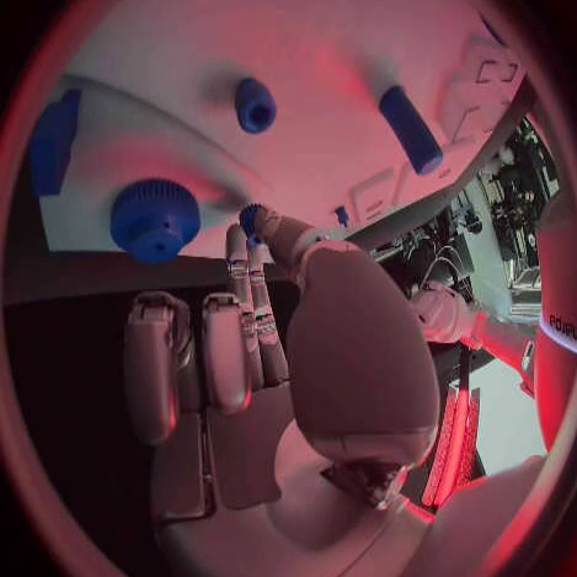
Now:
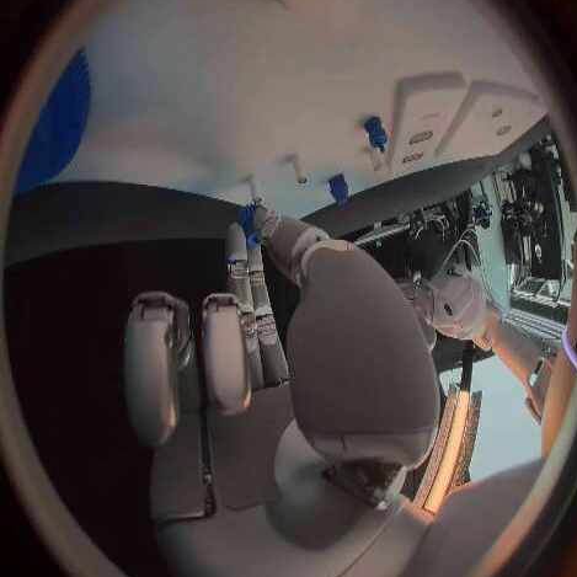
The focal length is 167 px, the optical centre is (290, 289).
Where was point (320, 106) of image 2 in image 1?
[305, 212]
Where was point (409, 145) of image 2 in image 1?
[368, 210]
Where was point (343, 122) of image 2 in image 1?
[320, 213]
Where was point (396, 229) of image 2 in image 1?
[391, 252]
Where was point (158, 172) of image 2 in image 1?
[212, 252]
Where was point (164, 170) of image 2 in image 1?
[216, 250]
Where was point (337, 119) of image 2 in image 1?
[316, 214]
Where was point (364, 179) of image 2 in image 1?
[343, 232]
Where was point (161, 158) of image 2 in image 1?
[217, 245]
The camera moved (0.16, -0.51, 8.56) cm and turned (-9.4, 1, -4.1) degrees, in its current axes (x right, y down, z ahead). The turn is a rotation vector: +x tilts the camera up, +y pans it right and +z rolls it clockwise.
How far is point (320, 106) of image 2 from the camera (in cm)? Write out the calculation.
In image 1: (305, 212)
Lens distortion: too large to triangulate
Depth by eye ≈ 7.7 cm
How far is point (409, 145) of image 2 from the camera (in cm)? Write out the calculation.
In image 1: (368, 210)
Lens distortion: too large to triangulate
Depth by eye ≈ 11.4 cm
